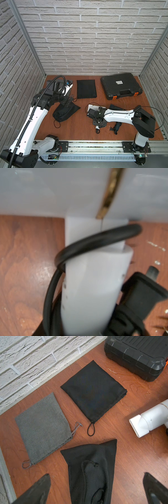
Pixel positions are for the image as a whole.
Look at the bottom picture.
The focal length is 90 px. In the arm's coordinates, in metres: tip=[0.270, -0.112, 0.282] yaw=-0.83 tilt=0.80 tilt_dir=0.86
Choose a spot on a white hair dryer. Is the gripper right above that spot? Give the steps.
White hair dryer: pixel (153, 417)
Where the gripper would land: (106, 462)
Error right in the image ≈ 0.162 m
Error up in the image ≈ 0.133 m
Image right, in the arm's axes = (cos(yaw), sin(yaw)) = (cos(-0.83), sin(-0.83)) = (0.675, -0.738)
Image up, in the arm's axes = (-sin(yaw), cos(yaw)) = (0.738, 0.675)
Move = error right * image right + error up * image up = 0.162 * (0.675, -0.738) + 0.133 * (0.738, 0.675) = (0.208, -0.030) m
Target = tip + move = (0.270, -0.112) + (0.208, -0.030) = (0.478, -0.142) m
Length of the move = sqrt(0.208^2 + (-0.030)^2) = 0.210 m
Lined up (within 0.02 m)? 0.210 >= 0.02, so no
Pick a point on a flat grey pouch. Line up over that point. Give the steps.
Flat grey pouch: pixel (43, 427)
Where the gripper would land: (106, 462)
Error right in the image ≈ -0.265 m
Error up in the image ≈ 0.128 m
Image right, in the arm's axes = (cos(yaw), sin(yaw)) = (cos(-0.83), sin(-0.83)) = (0.675, -0.738)
Image up, in the arm's axes = (-sin(yaw), cos(yaw)) = (0.738, 0.675)
Move = error right * image right + error up * image up = -0.265 * (0.675, -0.738) + 0.128 * (0.738, 0.675) = (-0.084, 0.282) m
Target = tip + move = (0.270, -0.112) + (-0.084, 0.282) = (0.186, 0.170) m
Length of the move = sqrt((-0.084)^2 + 0.282^2) = 0.294 m
Lined up to begin with (within 0.02 m)? 0.294 >= 0.02, so no
